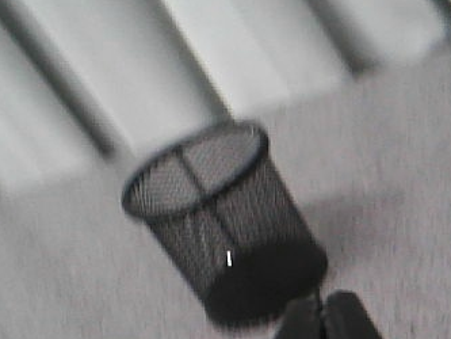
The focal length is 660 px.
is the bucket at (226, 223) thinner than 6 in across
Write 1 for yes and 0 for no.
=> 1
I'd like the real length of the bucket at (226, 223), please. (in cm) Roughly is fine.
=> It's about 12 cm long.
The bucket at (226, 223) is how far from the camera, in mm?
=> Estimated at 342 mm.
